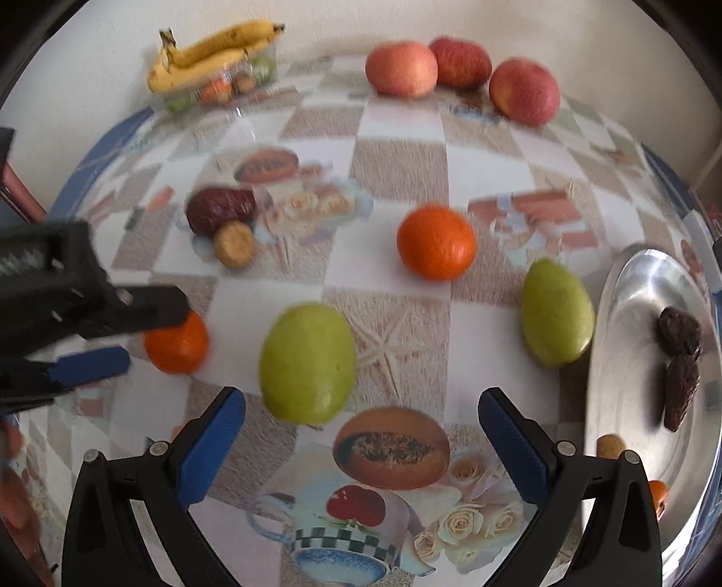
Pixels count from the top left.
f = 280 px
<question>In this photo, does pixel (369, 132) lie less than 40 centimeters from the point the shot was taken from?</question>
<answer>Yes.</answer>
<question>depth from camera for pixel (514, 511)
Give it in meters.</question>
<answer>Depth: 0.094 meters.</answer>
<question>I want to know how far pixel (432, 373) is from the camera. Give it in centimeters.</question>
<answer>Roughly 12.3 centimeters from the viewpoint.</answer>
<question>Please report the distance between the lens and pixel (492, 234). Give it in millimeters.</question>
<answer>It's 146 millimeters away.</answer>
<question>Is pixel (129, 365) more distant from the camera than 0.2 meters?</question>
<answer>No.</answer>
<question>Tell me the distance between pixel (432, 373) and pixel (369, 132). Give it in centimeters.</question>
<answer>They're about 17.7 centimeters apart.</answer>
